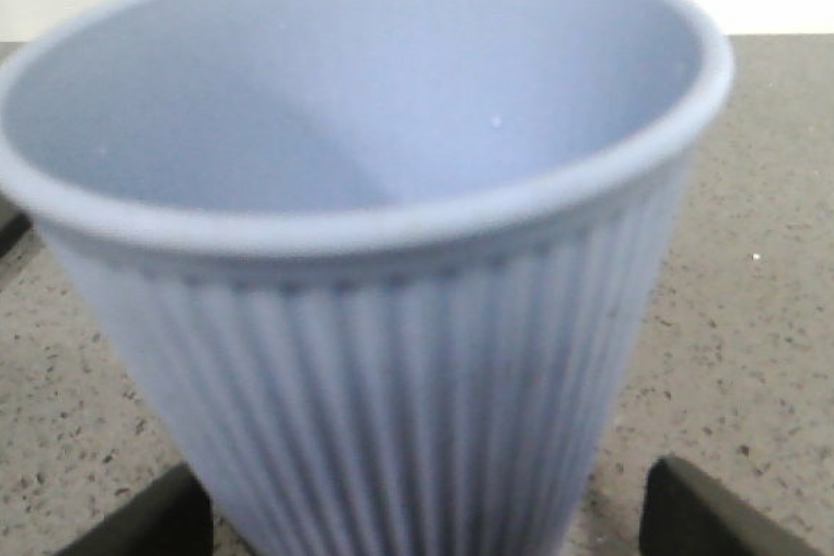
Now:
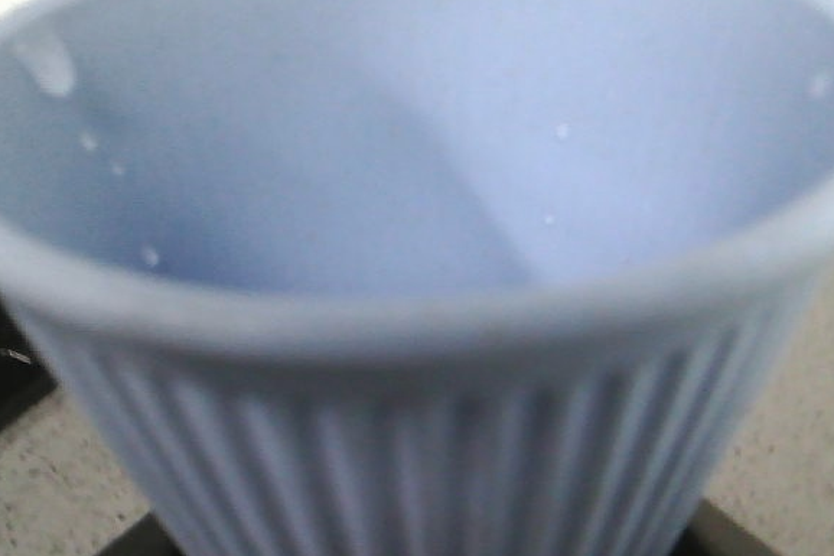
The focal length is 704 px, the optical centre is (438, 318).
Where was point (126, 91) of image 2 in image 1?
out of view
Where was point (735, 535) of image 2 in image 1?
on the gripper
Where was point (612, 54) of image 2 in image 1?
out of view
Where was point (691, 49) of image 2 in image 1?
out of view
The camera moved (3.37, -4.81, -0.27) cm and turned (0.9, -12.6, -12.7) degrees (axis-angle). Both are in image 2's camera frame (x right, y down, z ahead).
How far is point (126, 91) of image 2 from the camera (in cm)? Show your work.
Match in image 1: out of view, so can't triangulate
Depth by eye ≈ 8.5 cm
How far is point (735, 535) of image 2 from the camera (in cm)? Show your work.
Match in image 1: it moves with the camera, so can't triangulate
Depth by eye ≈ 8.9 cm
